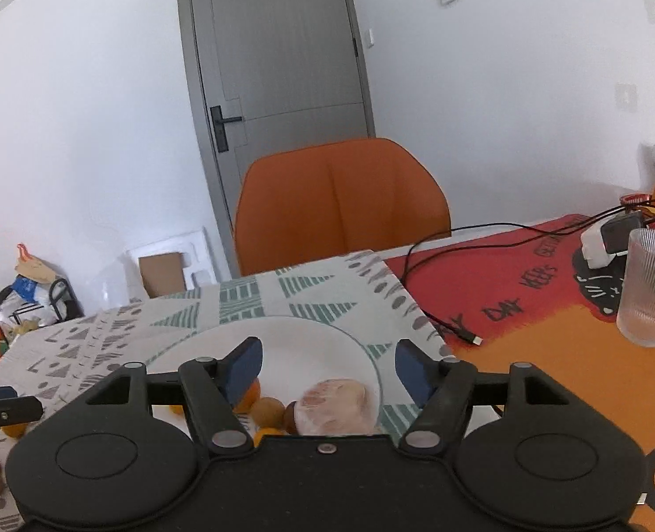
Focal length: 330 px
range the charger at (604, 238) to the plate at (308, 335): 16.0 in.
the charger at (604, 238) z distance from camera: 12.9 in.
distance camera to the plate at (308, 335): 11.1 in.
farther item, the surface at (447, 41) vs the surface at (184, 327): The surface at (447, 41).
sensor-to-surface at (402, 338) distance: 11.7 in.
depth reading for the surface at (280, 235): 27.0 in.
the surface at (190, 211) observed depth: 61.7 in.
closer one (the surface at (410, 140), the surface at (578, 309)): The surface at (578, 309).
